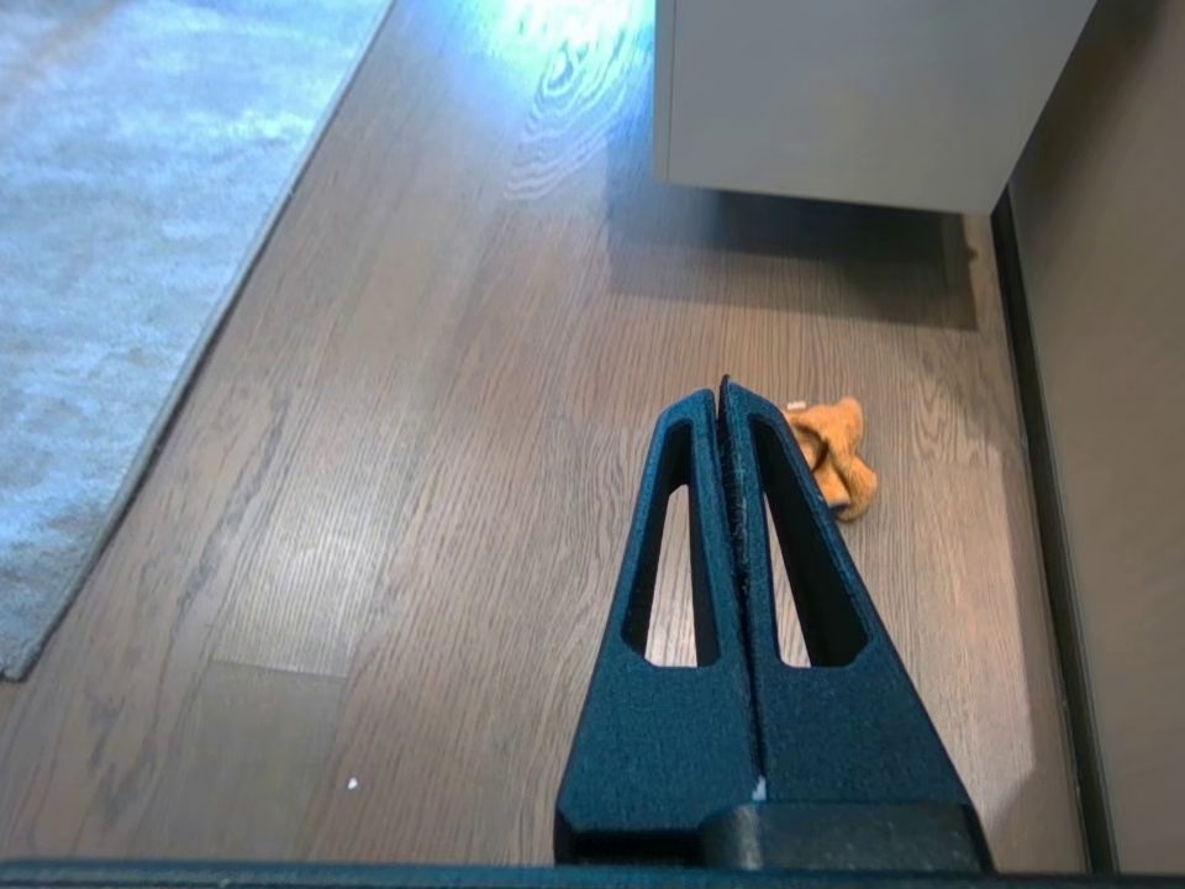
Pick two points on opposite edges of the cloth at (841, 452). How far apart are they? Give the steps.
True size ≈ 11.4 cm
Edges: (820, 404), (867, 509)
Size in pixels = √((867 - 820)² + (509 - 404)²) = 115 px
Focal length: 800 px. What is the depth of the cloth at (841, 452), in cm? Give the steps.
Distance from the camera = focal length × true size / size in pixels = 800 × 11.4 / 115 = 79.3 cm
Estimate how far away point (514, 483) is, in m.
0.81
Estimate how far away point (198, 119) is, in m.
1.09
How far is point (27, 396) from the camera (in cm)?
84.3
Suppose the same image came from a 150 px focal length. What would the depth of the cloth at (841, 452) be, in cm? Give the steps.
Distance from the camera = focal length × true size / size in pixels = 150 × 11.4 / 115 = 14.9 cm
